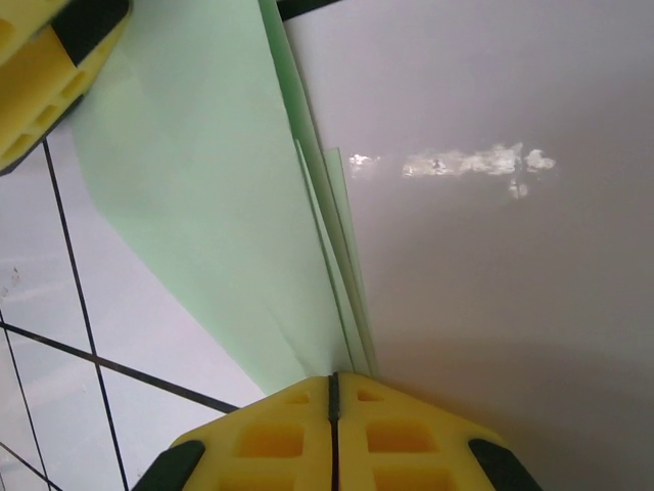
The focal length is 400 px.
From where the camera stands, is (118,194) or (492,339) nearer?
(492,339)

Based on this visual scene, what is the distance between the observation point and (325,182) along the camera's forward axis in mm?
84

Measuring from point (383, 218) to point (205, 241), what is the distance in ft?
0.177

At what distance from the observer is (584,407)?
2.62 inches

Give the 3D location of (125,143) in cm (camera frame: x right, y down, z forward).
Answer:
(-6.0, -3.2, 12.0)

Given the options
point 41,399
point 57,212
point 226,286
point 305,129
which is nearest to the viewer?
point 305,129

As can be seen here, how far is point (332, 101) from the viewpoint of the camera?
7.9cm

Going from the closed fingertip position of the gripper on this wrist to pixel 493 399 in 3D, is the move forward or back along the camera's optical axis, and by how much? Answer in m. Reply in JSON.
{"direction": "back", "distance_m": 0.018}

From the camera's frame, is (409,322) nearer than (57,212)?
Yes

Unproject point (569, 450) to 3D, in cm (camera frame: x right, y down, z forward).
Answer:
(4.2, 3.5, 6.9)

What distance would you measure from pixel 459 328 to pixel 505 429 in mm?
21

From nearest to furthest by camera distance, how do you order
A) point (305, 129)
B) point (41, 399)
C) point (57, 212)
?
point (305, 129) → point (57, 212) → point (41, 399)

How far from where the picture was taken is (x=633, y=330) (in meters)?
0.060

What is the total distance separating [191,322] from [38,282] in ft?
0.352

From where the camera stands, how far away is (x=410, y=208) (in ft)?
0.247

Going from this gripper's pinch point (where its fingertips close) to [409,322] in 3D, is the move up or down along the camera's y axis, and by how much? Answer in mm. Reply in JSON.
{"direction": "up", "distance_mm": 20}

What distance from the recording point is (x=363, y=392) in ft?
0.266

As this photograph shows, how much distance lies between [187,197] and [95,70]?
0.155 feet

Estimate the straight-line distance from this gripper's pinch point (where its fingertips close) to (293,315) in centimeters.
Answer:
2.2

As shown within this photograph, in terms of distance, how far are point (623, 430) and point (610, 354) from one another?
0.013 metres

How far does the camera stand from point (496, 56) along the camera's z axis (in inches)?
2.44

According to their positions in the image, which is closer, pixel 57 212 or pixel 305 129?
pixel 305 129

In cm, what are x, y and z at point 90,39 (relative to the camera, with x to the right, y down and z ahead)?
(-6.0, -5.3, 10.1)

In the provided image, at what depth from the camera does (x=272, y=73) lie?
0.279 ft

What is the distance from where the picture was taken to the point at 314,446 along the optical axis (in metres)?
0.062

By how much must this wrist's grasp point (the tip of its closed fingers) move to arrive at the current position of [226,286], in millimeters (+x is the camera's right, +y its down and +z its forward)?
(-29, -24, 17)
